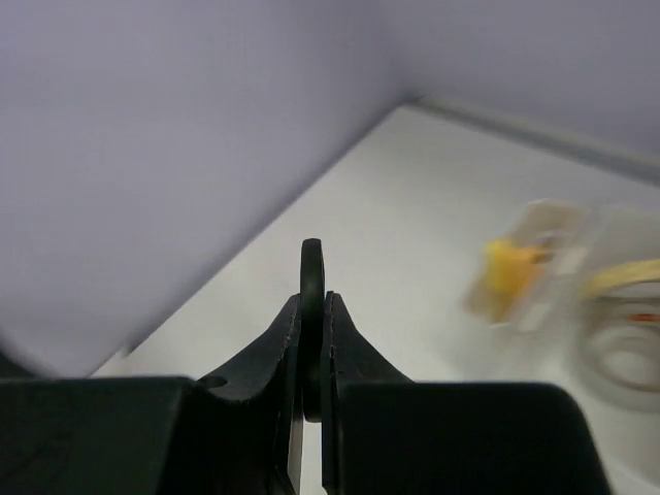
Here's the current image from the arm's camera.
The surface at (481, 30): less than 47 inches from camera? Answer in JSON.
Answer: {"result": true}
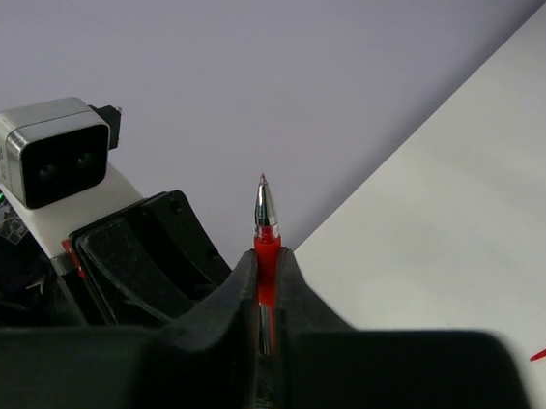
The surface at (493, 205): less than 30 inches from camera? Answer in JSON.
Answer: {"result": true}
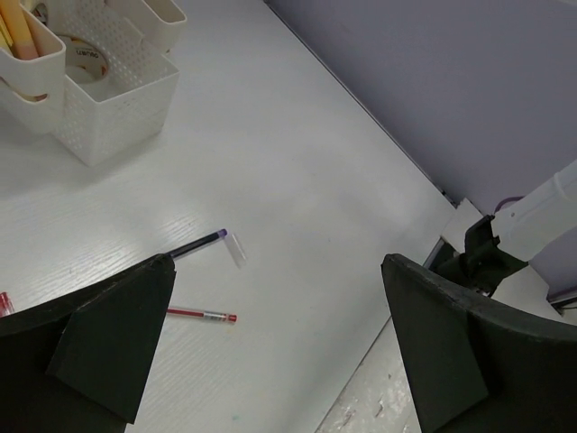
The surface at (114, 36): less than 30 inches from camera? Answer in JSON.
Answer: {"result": true}
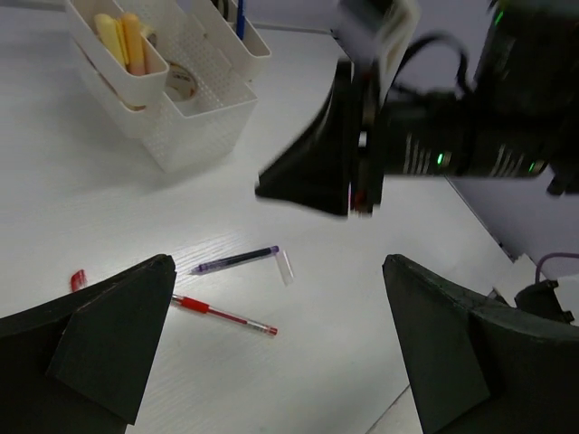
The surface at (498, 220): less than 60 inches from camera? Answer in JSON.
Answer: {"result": true}
